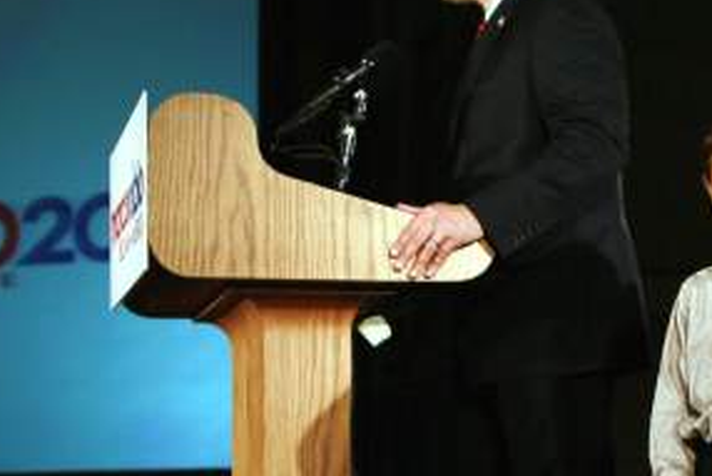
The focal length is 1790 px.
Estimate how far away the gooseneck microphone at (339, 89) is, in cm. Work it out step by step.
Edge pixels: (277, 135), (393, 47)
Physical size across the view ≈ 21.7 cm
Apparent size = √((393 − 277)² + (135 − 47)²) = 146 px
Distance = focal length × physical size ÷ apparent size = 1790 × 21.7 ÷ 146 = 266.0 cm
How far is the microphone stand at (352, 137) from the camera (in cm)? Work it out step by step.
Edge pixels: (361, 86), (337, 187)
Physical size across the view ≈ 15.8 cm
Apparent size = √((361 − 337)² + (187 − 86)²) = 104 px
Distance = focal length × physical size ÷ apparent size = 1790 × 15.8 ÷ 104 = 271.9 cm
